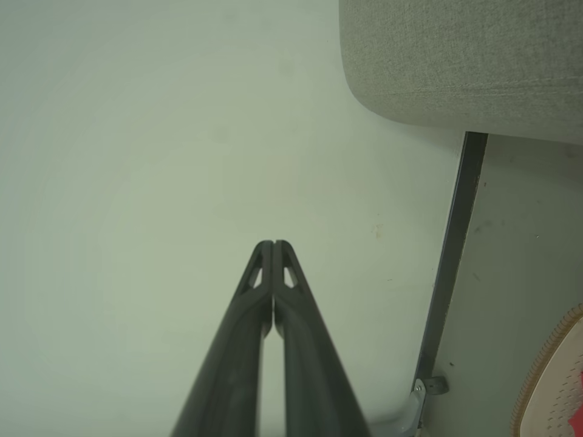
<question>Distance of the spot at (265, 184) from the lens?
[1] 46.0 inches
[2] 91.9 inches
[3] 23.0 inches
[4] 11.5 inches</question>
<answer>3</answer>
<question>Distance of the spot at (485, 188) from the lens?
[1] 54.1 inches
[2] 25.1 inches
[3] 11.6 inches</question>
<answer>2</answer>
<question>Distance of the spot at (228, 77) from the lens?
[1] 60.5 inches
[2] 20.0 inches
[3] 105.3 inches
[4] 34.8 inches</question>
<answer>2</answer>
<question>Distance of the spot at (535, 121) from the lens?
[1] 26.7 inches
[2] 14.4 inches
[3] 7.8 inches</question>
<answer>3</answer>
